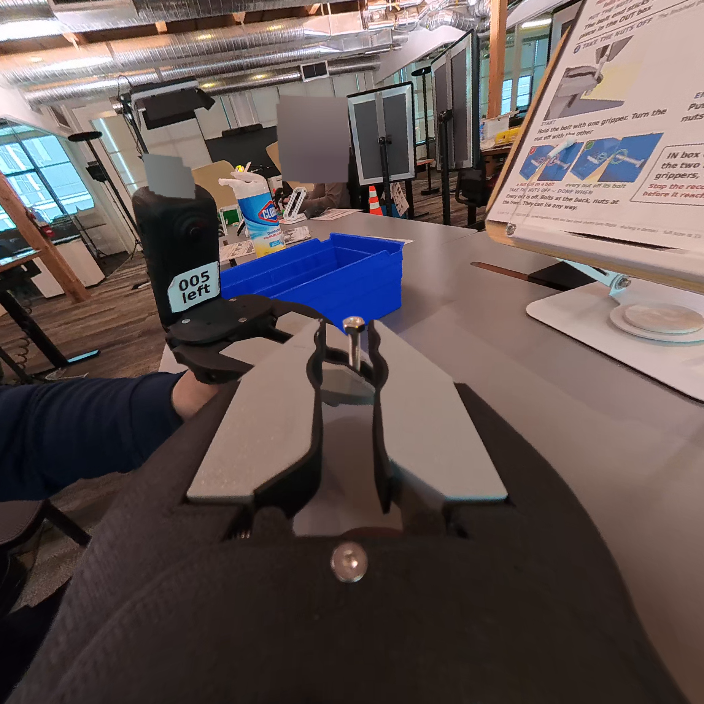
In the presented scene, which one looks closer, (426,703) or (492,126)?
(426,703)

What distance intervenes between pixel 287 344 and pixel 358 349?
53 mm

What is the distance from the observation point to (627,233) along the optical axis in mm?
243

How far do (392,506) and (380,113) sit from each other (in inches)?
55.05

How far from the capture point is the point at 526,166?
0.342 m

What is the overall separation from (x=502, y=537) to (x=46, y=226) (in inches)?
230.28

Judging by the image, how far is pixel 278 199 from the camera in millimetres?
1718

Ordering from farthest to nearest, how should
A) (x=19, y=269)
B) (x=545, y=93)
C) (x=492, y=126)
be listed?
(x=492, y=126) → (x=19, y=269) → (x=545, y=93)

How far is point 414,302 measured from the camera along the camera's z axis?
0.505 meters

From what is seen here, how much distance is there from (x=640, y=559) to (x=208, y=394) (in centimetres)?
29.2

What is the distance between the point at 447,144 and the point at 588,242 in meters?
0.981

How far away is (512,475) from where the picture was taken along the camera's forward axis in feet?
0.224

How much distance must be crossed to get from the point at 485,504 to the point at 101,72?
7094 millimetres

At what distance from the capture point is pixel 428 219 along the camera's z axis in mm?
4231

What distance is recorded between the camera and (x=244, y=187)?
70.7 centimetres

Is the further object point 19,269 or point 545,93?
point 19,269

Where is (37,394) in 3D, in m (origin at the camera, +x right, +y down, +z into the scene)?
(-0.317, 0.042, 0.305)

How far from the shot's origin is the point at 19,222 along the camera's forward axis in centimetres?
364.2

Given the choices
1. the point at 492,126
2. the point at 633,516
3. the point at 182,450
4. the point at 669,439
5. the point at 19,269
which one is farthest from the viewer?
the point at 492,126

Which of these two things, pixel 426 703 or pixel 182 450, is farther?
pixel 182 450

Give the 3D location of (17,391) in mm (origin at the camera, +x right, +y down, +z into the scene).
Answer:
(-334, 38, 302)

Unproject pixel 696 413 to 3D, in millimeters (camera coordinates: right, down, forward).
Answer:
(270, 48, 244)

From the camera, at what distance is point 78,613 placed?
0.153ft
